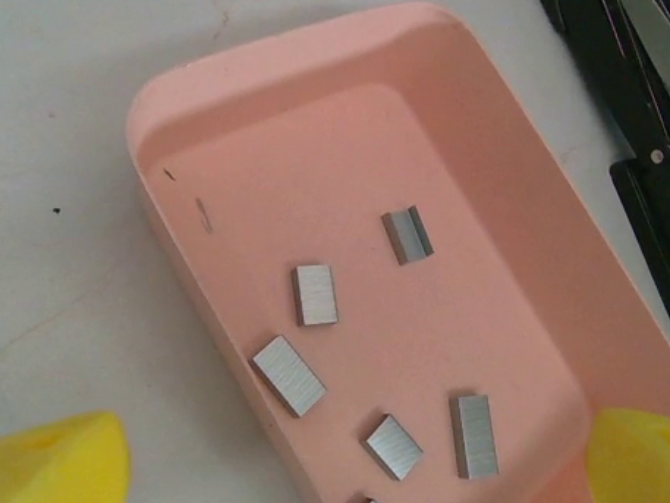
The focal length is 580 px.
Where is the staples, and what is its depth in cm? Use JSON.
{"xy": [296, 377], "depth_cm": 17.9}
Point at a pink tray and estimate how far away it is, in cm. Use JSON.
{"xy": [247, 66], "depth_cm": 17.2}
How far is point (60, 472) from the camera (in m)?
0.075
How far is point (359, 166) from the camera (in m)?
0.219
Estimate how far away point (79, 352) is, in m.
0.163
